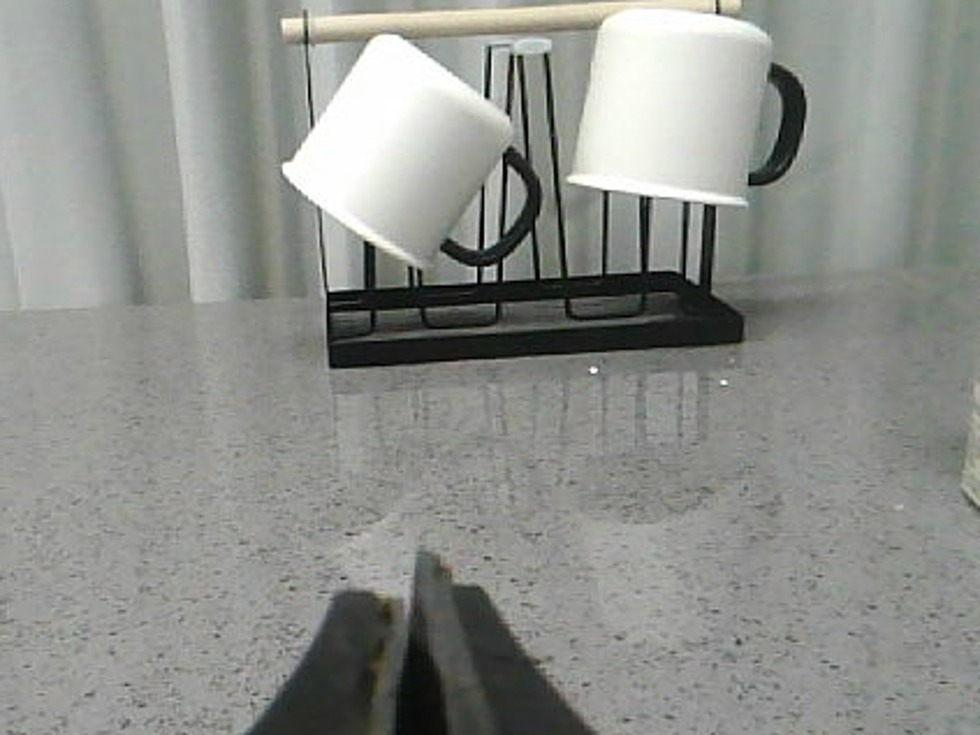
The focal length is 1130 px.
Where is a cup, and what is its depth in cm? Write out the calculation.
Position in the image: (677, 79)
Edges: (678, 197), (709, 14)
Span in pixels = sqrt((709 - 678)**2 + (197 - 14)**2) = 186 px
Actual span ~ 8.6 cm
Distance from the camera = focal length * actual span / span in pixels = 1130 * 8.6 / 186 = 52.2 cm
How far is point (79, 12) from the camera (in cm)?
73.6
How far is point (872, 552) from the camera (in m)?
0.38
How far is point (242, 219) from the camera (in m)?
0.78
